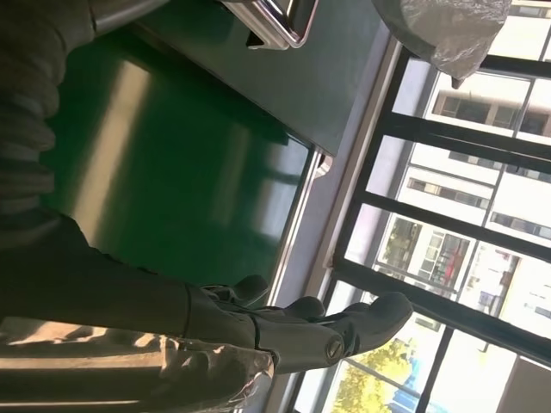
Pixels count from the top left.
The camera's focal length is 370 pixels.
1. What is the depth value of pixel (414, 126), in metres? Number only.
2.609
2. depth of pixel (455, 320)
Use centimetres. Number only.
225.8
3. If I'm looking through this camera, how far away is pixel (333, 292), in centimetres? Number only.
265.3
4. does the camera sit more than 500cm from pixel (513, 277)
no
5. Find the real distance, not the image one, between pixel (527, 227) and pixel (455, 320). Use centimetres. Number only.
75.0
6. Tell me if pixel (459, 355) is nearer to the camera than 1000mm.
no
